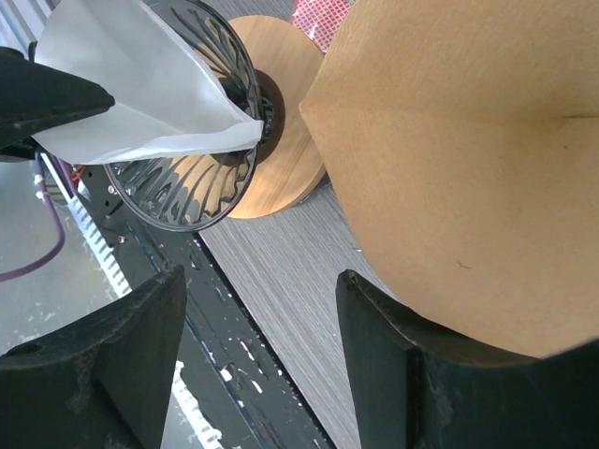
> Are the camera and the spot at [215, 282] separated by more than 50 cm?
No
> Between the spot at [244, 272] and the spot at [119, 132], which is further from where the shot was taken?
The spot at [244, 272]
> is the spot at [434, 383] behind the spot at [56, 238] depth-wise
No
